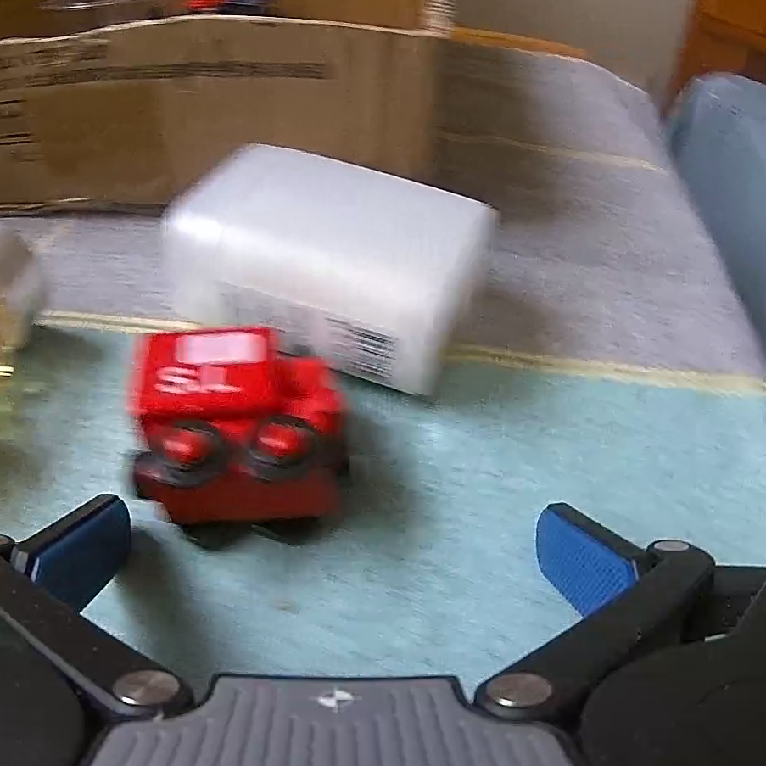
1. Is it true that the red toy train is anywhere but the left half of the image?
no
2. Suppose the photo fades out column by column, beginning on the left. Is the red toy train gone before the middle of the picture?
yes
